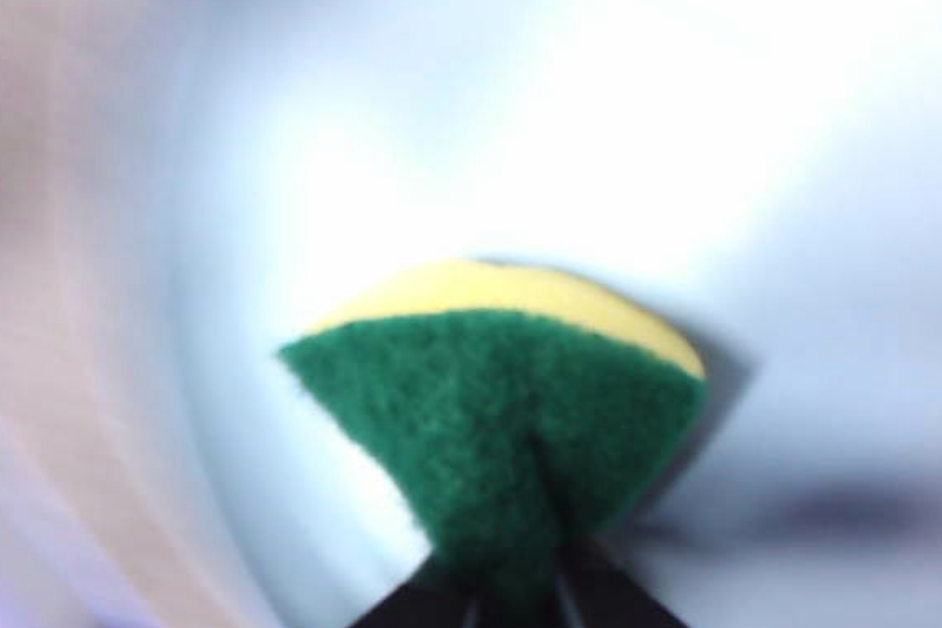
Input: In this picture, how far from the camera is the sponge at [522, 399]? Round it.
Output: 4in.
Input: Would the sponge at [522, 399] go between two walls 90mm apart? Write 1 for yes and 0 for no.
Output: 1
